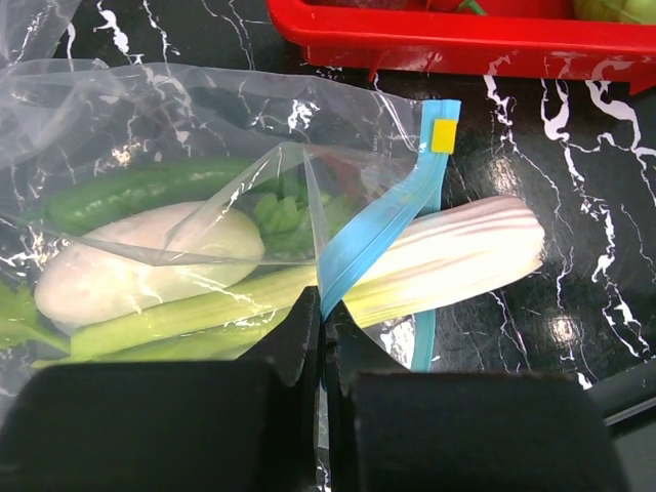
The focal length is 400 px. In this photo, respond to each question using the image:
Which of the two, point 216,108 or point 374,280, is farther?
point 216,108

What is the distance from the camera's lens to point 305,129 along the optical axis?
0.26 m

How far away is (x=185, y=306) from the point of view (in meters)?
0.24

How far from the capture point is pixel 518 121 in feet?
0.88

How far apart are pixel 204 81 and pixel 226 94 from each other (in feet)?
0.05

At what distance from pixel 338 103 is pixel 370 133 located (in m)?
0.03

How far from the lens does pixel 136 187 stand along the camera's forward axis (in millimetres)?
263

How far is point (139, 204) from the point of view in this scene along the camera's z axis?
0.26 meters

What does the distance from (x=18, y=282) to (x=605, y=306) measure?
394mm

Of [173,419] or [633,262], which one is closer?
[173,419]

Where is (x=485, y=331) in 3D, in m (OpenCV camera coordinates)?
(0.107, 0.056, 0.273)

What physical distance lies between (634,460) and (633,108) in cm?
24.7

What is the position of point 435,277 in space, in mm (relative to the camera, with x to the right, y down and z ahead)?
(59, 15, 224)

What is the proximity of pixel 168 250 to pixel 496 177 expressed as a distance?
216 millimetres

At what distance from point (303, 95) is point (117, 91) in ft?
0.43

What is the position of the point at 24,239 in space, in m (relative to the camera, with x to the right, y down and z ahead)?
(-0.198, -0.007, 0.256)

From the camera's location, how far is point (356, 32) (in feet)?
0.60

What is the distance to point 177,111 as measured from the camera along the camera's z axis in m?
0.28

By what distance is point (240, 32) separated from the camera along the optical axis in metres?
0.26

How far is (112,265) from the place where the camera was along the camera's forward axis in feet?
0.77

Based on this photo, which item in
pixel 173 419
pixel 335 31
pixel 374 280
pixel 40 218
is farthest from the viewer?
pixel 40 218

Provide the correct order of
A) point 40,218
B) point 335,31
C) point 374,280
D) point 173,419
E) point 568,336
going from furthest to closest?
point 568,336 → point 40,218 → point 374,280 → point 335,31 → point 173,419

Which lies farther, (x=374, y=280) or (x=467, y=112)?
(x=467, y=112)
